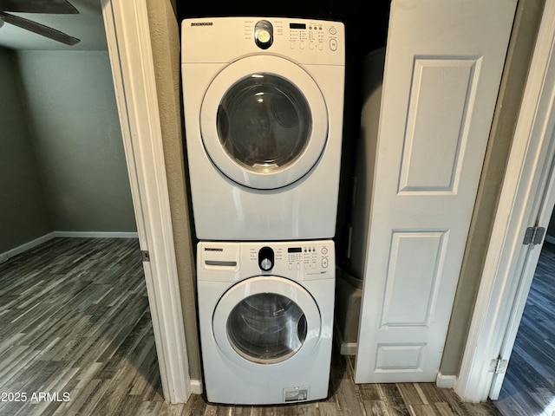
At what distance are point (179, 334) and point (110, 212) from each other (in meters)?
2.83

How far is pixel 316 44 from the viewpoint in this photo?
101 cm

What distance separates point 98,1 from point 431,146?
246 cm

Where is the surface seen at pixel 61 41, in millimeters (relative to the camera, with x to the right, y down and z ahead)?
(-1561, -1204, 2021)

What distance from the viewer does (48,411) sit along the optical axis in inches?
54.8

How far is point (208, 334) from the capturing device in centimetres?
128

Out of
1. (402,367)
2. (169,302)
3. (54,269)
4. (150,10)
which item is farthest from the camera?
(54,269)

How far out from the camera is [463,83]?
1104 millimetres

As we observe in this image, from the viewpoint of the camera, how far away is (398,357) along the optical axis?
1.47m

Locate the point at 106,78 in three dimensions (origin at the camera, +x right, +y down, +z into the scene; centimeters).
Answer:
(-191, -144, 312)

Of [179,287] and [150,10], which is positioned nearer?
[150,10]

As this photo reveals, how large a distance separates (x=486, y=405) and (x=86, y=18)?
369 centimetres

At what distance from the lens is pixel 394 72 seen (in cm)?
110

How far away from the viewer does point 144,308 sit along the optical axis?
2.18 meters

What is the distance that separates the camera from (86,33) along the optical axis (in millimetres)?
2561

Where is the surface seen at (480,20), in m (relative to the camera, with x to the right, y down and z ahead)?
(0.76, -0.70, 1.04)

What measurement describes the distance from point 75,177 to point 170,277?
3041mm

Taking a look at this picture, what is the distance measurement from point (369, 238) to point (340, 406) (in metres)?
0.87

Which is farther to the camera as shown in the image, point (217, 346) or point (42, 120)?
point (42, 120)

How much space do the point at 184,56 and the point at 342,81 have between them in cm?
58

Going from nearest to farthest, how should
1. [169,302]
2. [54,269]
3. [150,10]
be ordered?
[150,10]
[169,302]
[54,269]

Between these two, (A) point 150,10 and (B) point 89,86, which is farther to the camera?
(B) point 89,86

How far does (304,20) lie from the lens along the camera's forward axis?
1023mm
